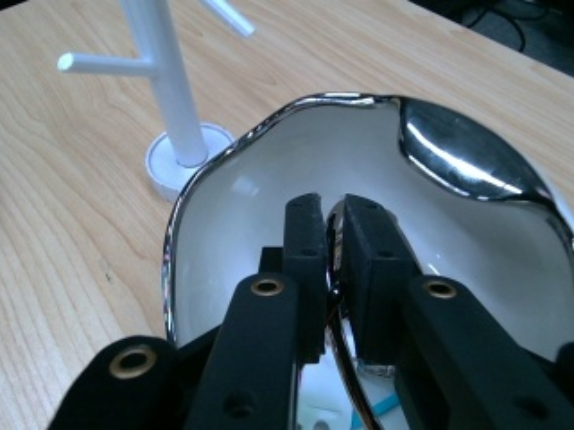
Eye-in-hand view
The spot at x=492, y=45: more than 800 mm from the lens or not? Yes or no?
No
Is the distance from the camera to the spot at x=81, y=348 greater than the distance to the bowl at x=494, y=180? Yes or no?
Yes
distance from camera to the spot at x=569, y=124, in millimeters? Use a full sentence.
The spot at x=569, y=124 sits 269 mm from the camera.
